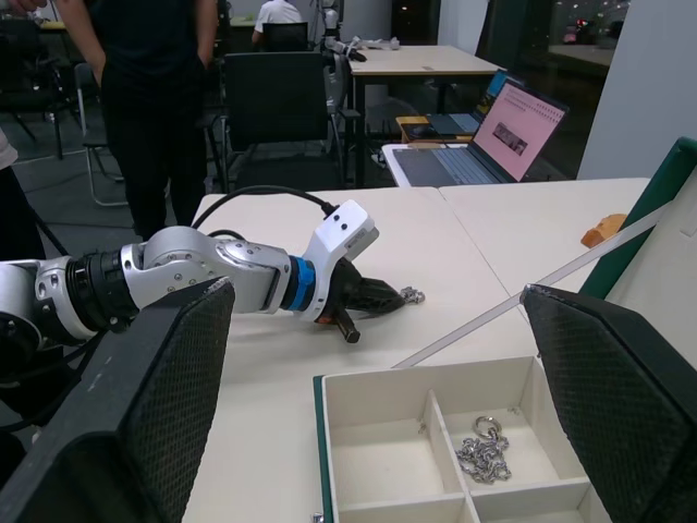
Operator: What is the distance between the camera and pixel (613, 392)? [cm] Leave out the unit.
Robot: 7.1
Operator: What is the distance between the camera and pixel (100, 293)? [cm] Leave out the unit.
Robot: 29.9
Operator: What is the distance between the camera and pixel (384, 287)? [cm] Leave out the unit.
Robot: 42.4
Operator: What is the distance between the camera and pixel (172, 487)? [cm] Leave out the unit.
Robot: 6.7
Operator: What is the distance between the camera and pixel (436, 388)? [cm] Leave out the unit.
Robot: 31.1
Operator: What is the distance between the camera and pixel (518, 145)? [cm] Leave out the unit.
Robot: 120.2
